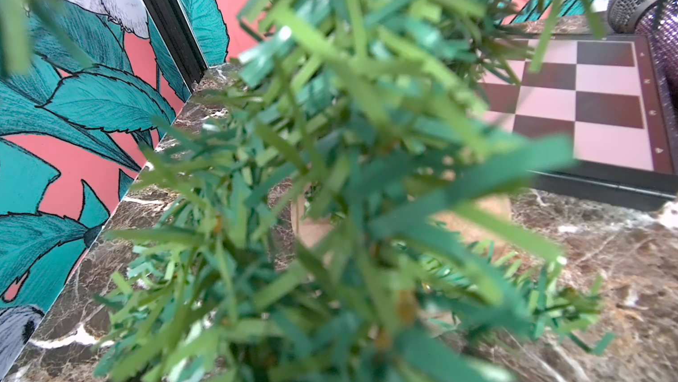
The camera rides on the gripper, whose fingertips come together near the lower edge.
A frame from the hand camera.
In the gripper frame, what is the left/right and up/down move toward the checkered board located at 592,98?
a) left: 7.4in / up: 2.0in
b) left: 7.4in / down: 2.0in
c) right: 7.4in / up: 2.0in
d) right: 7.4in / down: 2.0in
c)
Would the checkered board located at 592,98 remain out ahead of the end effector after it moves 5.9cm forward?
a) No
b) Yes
b)
